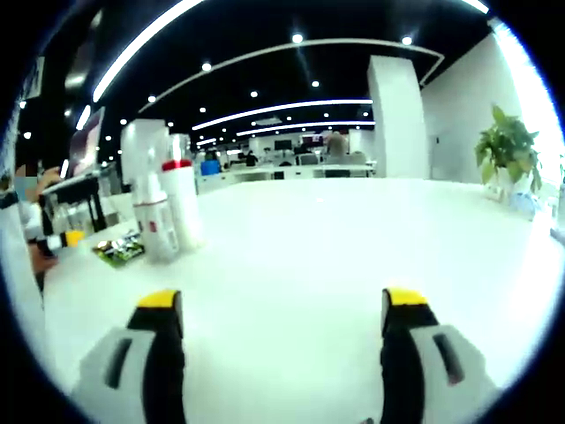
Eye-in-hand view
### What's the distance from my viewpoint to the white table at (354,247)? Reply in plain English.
The camera's distance to the white table at (354,247) comes out to 0.227 m.

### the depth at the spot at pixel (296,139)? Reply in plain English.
Looking through the camera, the spot at pixel (296,139) is about 5.068 m away.

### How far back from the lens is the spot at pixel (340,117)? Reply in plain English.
The spot at pixel (340,117) sits 4.661 m from the camera.

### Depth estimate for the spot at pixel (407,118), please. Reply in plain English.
In camera coordinates, the spot at pixel (407,118) has a depth of 1.828 m.

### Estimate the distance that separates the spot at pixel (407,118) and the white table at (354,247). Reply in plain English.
Between the spot at pixel (407,118) and the white table at (354,247), the distance is 2.573 m.

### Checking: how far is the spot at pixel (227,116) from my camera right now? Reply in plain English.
The z-distance from the camera to the spot at pixel (227,116) is 4.531 m.

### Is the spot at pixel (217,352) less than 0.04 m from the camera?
No

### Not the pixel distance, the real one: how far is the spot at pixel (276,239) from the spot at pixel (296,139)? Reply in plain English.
The real-world distance between the spot at pixel (276,239) and the spot at pixel (296,139) is approximately 5.242 m.

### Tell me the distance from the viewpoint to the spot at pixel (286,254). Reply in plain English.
From the viewpoint of this photo, the spot at pixel (286,254) is 0.229 m away.

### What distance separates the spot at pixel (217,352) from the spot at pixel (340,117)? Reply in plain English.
A straight line from the spot at pixel (217,352) to the spot at pixel (340,117) would be 5.626 m long.

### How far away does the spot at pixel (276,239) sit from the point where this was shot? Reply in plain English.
The z-distance from the camera to the spot at pixel (276,239) is 0.277 m.

